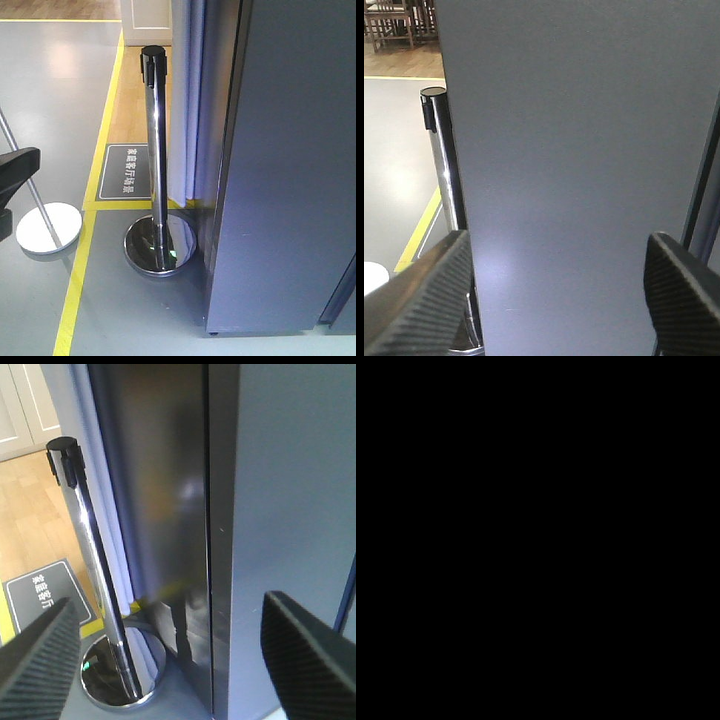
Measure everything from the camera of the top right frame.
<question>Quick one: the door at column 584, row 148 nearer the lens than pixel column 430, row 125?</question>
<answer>yes</answer>
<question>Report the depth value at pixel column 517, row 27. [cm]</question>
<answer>Roughly 44.4 centimetres.</answer>
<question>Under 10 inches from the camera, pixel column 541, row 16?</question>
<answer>no</answer>
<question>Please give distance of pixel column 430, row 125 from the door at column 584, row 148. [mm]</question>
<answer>Roughly 529 millimetres in a straight line.</answer>
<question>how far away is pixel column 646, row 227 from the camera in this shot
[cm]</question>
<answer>Somewhere near 61.1 centimetres.</answer>
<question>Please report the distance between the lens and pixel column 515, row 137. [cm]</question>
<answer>Maybe 52.9 centimetres.</answer>
